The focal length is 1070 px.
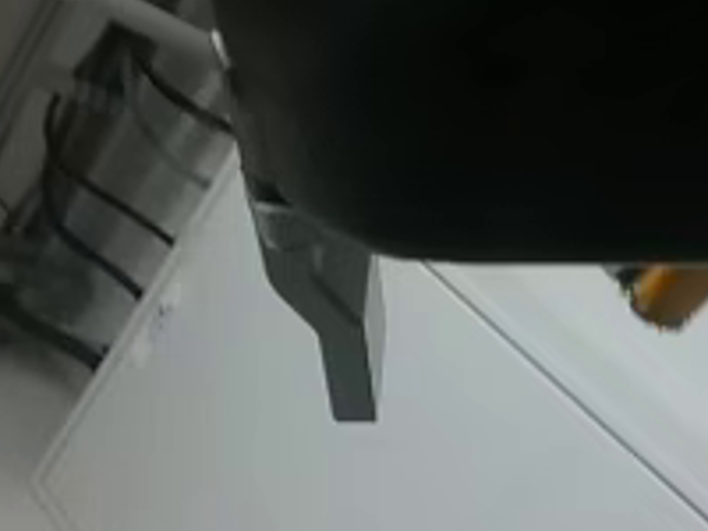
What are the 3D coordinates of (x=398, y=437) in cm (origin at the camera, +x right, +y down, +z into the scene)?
(5.4, 21.4, 133.1)

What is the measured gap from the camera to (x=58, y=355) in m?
2.118

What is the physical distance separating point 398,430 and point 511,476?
172 millimetres

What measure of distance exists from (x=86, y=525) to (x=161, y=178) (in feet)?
2.059

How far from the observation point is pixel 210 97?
1.943 metres

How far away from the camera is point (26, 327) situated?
1.997m

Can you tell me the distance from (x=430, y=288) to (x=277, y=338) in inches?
10.01

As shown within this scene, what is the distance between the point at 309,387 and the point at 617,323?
0.427 m

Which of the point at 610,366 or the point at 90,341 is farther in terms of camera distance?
the point at 90,341

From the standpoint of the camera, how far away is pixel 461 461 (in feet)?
4.160

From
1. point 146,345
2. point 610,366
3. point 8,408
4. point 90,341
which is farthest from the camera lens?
point 90,341

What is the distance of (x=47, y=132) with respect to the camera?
1.932 m

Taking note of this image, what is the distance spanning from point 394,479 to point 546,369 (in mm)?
247

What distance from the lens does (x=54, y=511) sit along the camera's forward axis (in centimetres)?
169.1

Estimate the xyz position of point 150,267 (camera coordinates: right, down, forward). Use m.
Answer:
(-0.353, 0.005, 1.956)

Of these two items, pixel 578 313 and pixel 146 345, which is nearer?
pixel 578 313

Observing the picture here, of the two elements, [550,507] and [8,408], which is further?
[8,408]

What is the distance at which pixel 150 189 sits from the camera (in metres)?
1.974

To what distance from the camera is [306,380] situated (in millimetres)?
1439

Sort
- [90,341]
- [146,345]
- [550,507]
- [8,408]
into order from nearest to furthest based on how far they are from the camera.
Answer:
[550,507]
[146,345]
[8,408]
[90,341]

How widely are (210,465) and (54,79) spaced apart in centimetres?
71.4

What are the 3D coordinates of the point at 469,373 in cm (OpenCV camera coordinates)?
(13.7, 12.9, 128.2)

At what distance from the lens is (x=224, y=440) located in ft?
4.956
